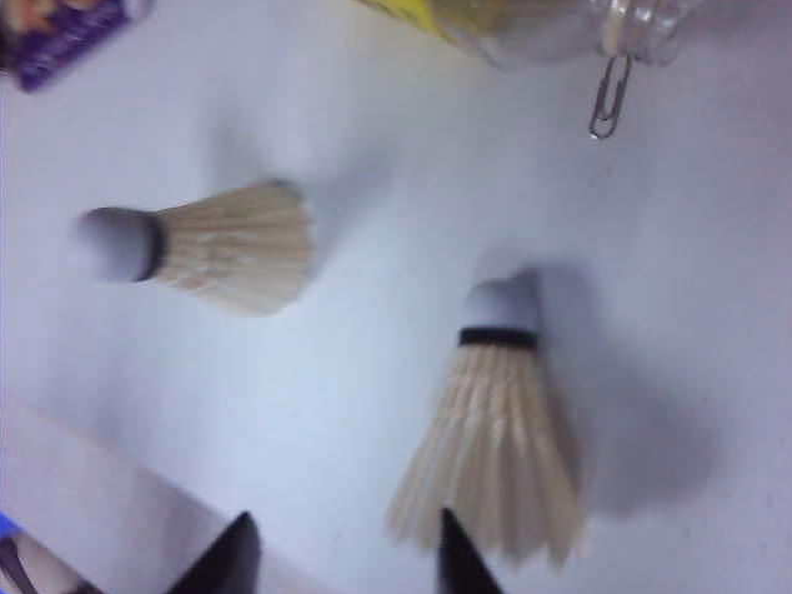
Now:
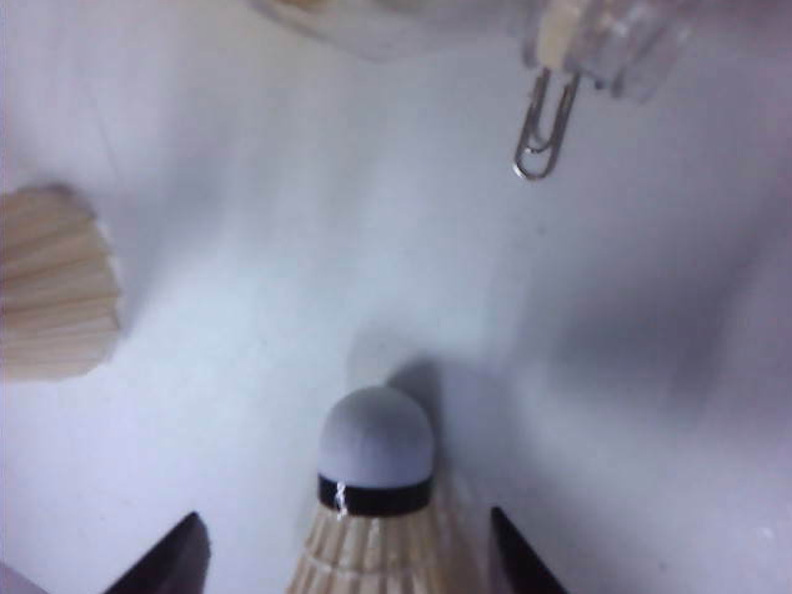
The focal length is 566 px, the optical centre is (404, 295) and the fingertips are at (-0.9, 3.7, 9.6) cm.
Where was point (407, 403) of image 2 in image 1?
[520, 286]
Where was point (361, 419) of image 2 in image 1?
[490, 290]
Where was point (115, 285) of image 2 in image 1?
[310, 242]
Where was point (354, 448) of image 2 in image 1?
[486, 305]
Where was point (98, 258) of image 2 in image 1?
[299, 224]
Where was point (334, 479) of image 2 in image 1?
[473, 326]
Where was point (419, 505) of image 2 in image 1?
[530, 344]
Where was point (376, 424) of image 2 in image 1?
[501, 292]
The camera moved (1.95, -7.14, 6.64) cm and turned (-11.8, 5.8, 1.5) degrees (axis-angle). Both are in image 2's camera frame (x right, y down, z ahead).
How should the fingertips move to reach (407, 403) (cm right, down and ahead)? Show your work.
Match in image 1: (520, 286)
Lens distortion: small
Corrected for the turn = (520, 286) rotated by (11.8, -5.8, -1.5) degrees = (461, 166)
Parallax in y = 166 - 403 = -237 px
Pixels from centre = 166 - 295 = -129 px
Depth = (focal length · move down - pixels from centre · move ahead) / parallax = (566 · (-7.14) - (-129) · 6.64) / (-237) = (-4041.24 - (-856.56)) / (-237) = -3184.68 / (-237) = 13.4 cm
Right of the camera = (x - centre x) · depth / focal length = (407 - 404) · 13.4 / 566 = 0.1 cm
Down from the camera = (y - centre y) · depth / focal length = (403 - 295) · 13.4 / 566 = 2.6 cm
From the fingertips = (right, down, depth) - fingertips = (0.1, 2.6, 13.4) - (-0.9, 3.7, 9.6) = (1.0, -1.1, 3.8) cm
Would the fingertips close on that exact spot? no
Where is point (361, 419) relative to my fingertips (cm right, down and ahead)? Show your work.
Match in image 1: (490, 290)
Lens distortion: small
Corrected for the turn = (490, 290) rotated by (11.8, -5.8, -1.5) degrees = (432, 171)
Parallax in y = 171 - 419 = -248 px
Pixels from centre = 171 - 295 = -124 px
Depth = (focal length · move down - pixels from centre · move ahead) / parallax = (566 · (-7.14) - (-124) · 6.64) / (-248) = (-4041.24 - (-823.36)) / (-248) = -3217.88 / (-248) = 13.0 cm
Right of the camera = (x - centre x) · depth / focal length = (361 - 404) · 13.0 / 566 = -1.0 cm
Down from the camera = (y - centre y) · depth / focal length = (419 - 295) · 13.0 / 566 = 2.8 cm
From the fingertips = (right, down, depth) - fingertips = (-1.0, 2.8, 13.0) - (-0.9, 3.7, 9.6) = (-0.1, -0.9, 3.4) cm
Would the fingertips close on that exact spot? no
